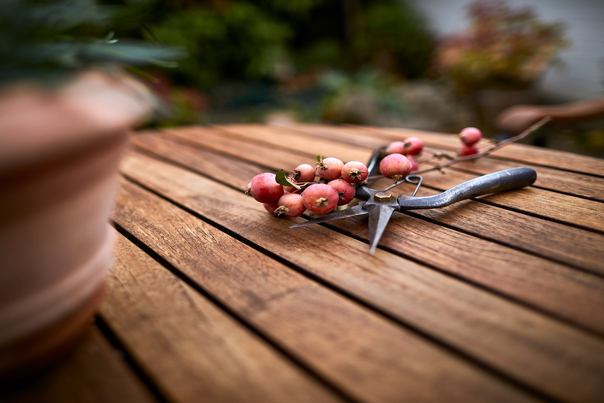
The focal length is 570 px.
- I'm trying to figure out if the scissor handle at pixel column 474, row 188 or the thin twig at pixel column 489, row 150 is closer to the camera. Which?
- the scissor handle
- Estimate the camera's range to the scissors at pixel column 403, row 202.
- about 35.6 centimetres
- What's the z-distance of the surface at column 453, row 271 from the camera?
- about 29.9 centimetres
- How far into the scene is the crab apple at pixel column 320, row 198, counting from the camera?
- about 33.9 centimetres
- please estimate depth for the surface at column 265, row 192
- about 35.4 centimetres
